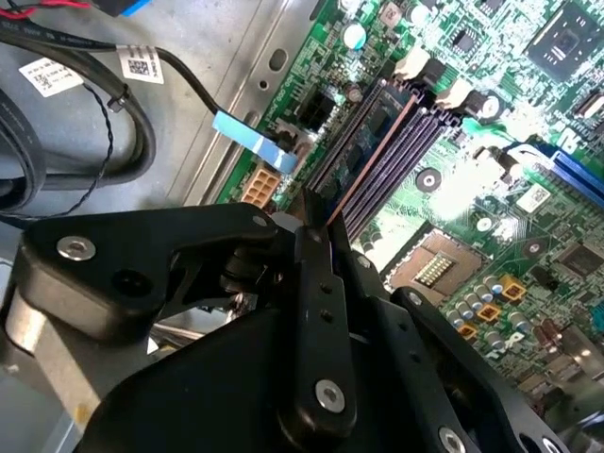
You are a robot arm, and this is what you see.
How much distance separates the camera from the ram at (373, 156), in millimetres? About 156 mm
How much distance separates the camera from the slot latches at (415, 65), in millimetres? About 130 mm
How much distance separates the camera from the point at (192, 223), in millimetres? About 95 mm
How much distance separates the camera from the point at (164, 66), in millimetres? About 159 mm
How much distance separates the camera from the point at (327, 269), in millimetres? About 103 mm
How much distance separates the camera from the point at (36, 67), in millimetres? About 152 mm
